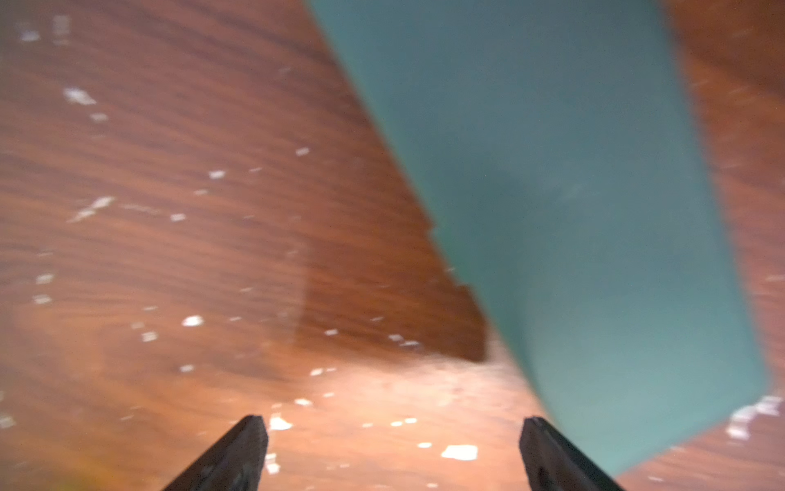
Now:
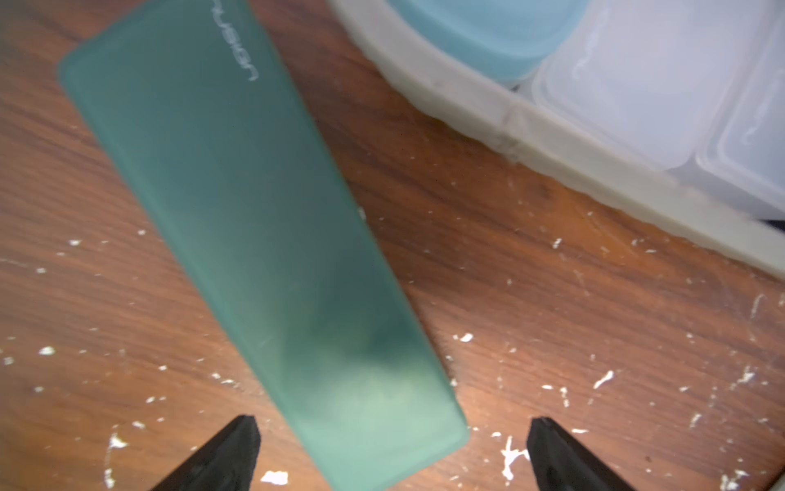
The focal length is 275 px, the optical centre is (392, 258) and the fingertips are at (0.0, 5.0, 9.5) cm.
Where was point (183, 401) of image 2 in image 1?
[354, 372]
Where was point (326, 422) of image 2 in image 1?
[574, 367]
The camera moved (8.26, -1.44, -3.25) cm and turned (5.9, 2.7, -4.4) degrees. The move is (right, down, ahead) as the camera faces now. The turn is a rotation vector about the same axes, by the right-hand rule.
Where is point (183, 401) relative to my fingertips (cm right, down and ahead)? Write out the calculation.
Same point in image 1: (354, 372)
Lens distortion: small
Without the rotation = (354, 372) rotated by (-5.9, -2.7, 4.4) degrees = (328, 404)
Parallax in x = 328 − 183 = 145 px
Pixels from centre = 328 − 392 = -64 px
Depth = (focal length × move right − pixels from centre × move ahead) ÷ parallax = (275 × 8.26 − (-64) × (-3.25)) ÷ 145 = (2271.5 − 208) ÷ 145 = 2063.5 ÷ 145 = 14.2 cm
Right of the camera ≈ -10.8 cm
Down from the camera ≈ 6.9 cm
Offset = (right, down, depth) − fingertips = (-10.8, 6.9, 14.2) − (0.0, 5.0, 9.5) = (-10.8, 1.9, 4.7) cm
Between the fingers? no
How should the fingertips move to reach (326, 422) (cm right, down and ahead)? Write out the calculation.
Same point in image 1: (574, 367)
Lens distortion: small
Without the rotation = (574, 367) rotated by (-5.9, -2.7, 4.4) degrees = (554, 411)
Parallax in x = 554 − 326 = 228 px
Pixels from centre = 554 − 392 = 162 px
Depth = (focal length × move right − pixels from centre × move ahead) ÷ parallax = (275 × 8.26 − 162 × (-3.25)) ÷ 228 = (2271.5 − (-526.5)) ÷ 228 = 2798 ÷ 228 = 12.3 cm
Right of the camera ≈ -3.0 cm
Down from the camera ≈ 6.8 cm
Offset = (right, down, depth) − fingertips = (-3.0, 6.8, 12.3) − (0.0, 5.0, 9.5) = (-3.0, 1.8, 2.8) cm
Between the fingers? no
